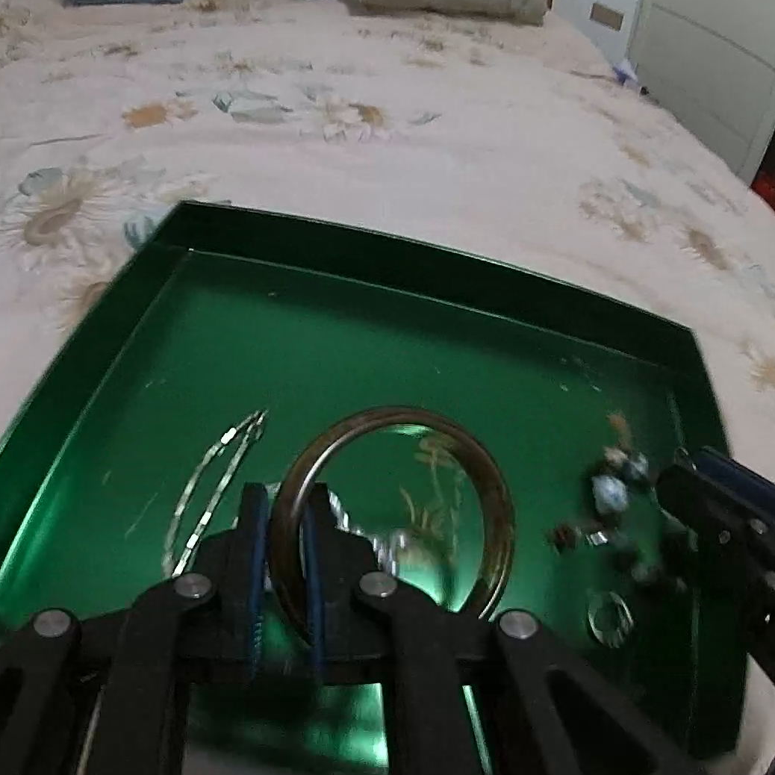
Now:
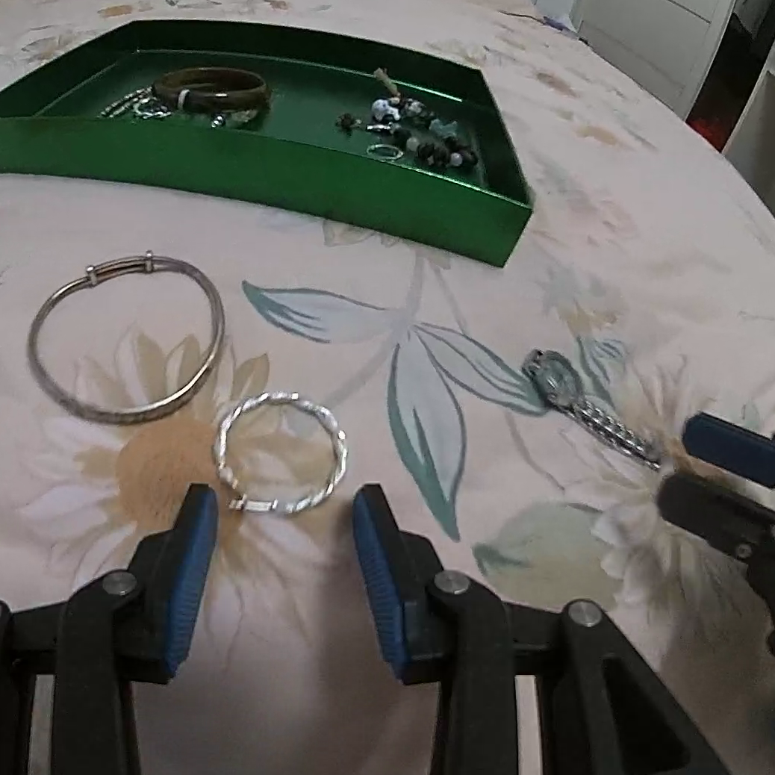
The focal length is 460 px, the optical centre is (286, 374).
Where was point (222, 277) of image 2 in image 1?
out of view
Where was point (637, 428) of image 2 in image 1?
out of view
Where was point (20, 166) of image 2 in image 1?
hidden
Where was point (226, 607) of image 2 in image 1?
out of view
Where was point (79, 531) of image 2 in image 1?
out of view
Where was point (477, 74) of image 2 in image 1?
[687, 335]
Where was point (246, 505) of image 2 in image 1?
out of view
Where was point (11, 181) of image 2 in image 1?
hidden
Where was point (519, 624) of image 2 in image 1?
on the gripper
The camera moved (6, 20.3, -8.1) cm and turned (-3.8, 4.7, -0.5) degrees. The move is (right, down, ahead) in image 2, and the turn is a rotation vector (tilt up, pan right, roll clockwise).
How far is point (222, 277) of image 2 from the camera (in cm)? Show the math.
Match in image 1: out of view, so can't triangulate
Depth ≈ 16.7 cm
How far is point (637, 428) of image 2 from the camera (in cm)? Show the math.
Match in image 1: out of view, so can't triangulate
Depth ≈ 14.7 cm
